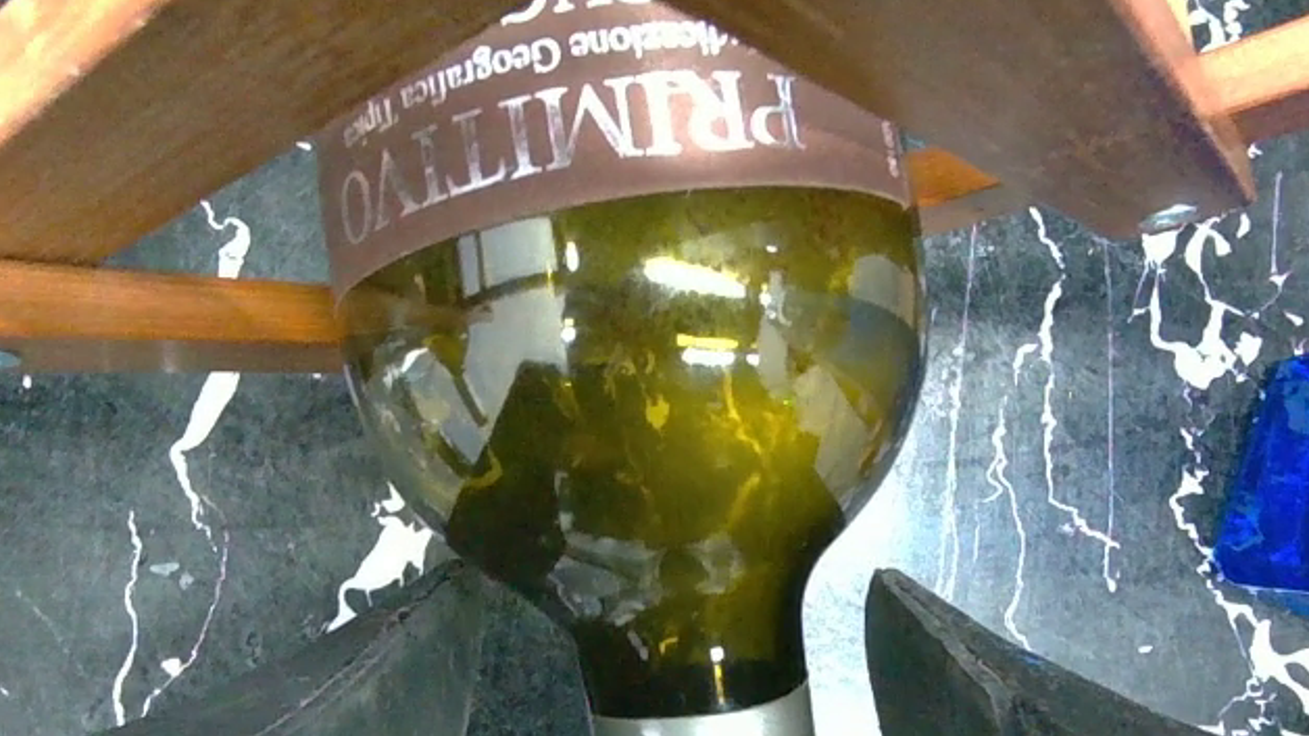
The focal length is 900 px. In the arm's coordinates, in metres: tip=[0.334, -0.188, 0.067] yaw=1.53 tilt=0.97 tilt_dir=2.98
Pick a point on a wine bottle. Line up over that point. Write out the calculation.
Wine bottle: at (651, 432)
Going straight down, the gripper lands at: (669, 589)
Offset right in the image ≈ -0.010 m
Offset up in the image ≈ 0.019 m
Image right, in the arm's axes = (cos(yaw), sin(yaw)) = (cos(1.53), sin(1.53)) = (0.041, 0.999)
Image up, in the arm's axes = (-sin(yaw), cos(yaw)) = (-0.999, 0.041)
Move = offset right × image right + offset up × image up = -0.010 × (0.041, 0.999) + 0.019 × (-0.999, 0.041) = (-0.019, -0.009) m
Target = tip + move = (0.334, -0.188) + (-0.019, -0.009) = (0.315, -0.197) m
Distance to move = √((-0.019)² + (-0.009)²) = 0.021 m
Already lined up (within 0.02 m)? 0.021 ≥ 0.02, so no
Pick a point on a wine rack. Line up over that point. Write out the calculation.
Wine rack: at (67, 119)
Going straight down, the gripper lands at: (669, 589)
Offset right in the image ≈ -0.060 m
Offset up in the image ≈ 0.041 m
Image right, in the arm's axes = (cos(yaw), sin(yaw)) = (cos(1.53), sin(1.53)) = (0.041, 0.999)
Image up, in the arm's axes = (-sin(yaw), cos(yaw)) = (-0.999, 0.041)
Move = offset right × image right + offset up × image up = -0.060 × (0.041, 0.999) + 0.041 × (-0.999, 0.041) = (-0.043, -0.058) m
Target = tip + move = (0.334, -0.188) + (-0.043, -0.058) = (0.291, -0.246) m
Distance to move = √((-0.043)² + (-0.058)²) = 0.072 m
Already lined up (within 0.02 m)? 0.072 ≥ 0.02, so no
